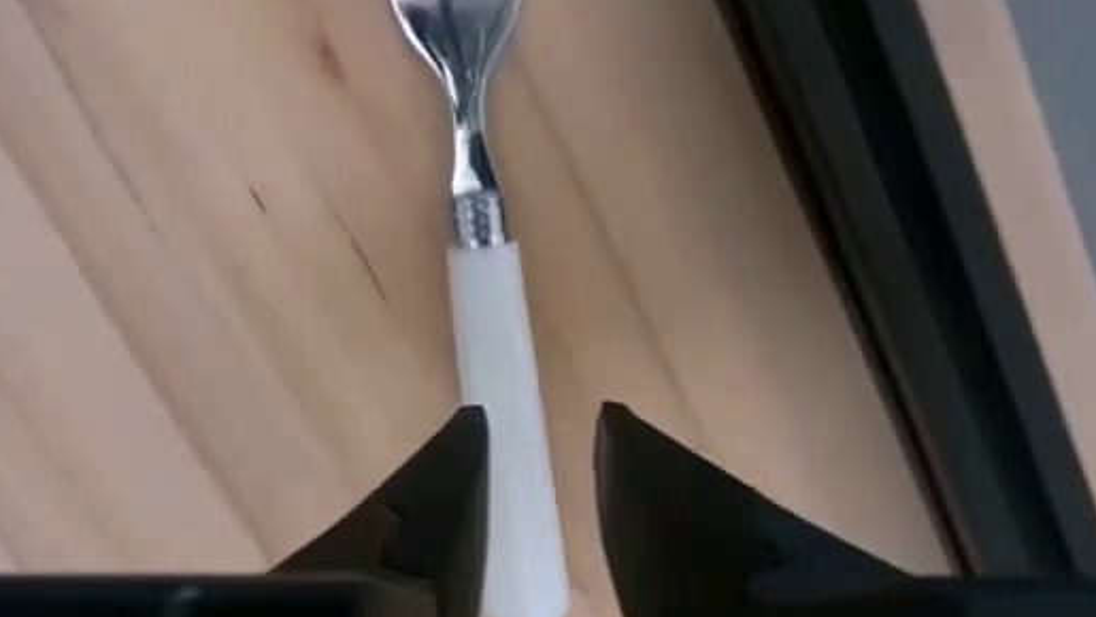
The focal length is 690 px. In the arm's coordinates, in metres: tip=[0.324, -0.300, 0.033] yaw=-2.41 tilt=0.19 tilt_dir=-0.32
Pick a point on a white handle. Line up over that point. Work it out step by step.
White handle: pixel (503, 405)
Spot straight below the gripper: (549, 385)
Gap right in the picture ≈ -0.008 m
Gap up in the picture ≈ -0.003 m
Picture right, in the arm's axes = (cos(yaw), sin(yaw)) = (cos(-2.41), sin(-2.41)) = (-0.744, -0.668)
Picture up, in the arm's axes = (-sin(yaw), cos(yaw)) = (0.668, -0.744)
Move = gap right × picture right + gap up × picture up = -0.008 × (-0.744, -0.668) + (-0.003) × (0.668, -0.744) = (0.004, 0.008) m
Target = tip + move = (0.324, -0.300) + (0.004, 0.008) = (0.328, -0.292) m
Distance to move = √(0.004² + 0.008²) = 0.009 m
Lined up before moving (within 0.02 m)? 0.009 < 0.02, so yes
